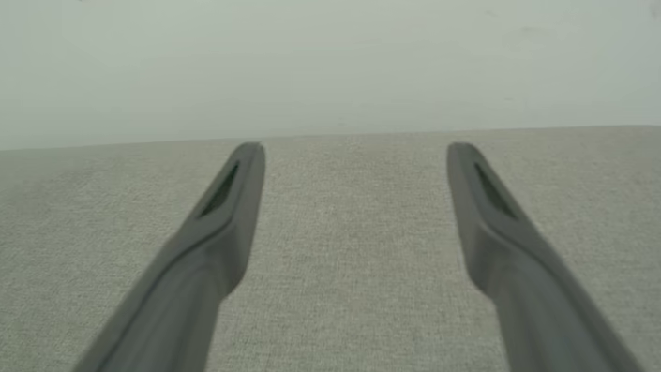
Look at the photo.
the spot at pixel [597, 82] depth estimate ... 626 mm
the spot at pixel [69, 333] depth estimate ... 297 mm
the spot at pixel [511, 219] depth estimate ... 83 mm
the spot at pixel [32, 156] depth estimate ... 570 mm
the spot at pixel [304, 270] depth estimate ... 319 mm
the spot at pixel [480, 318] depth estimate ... 274 mm
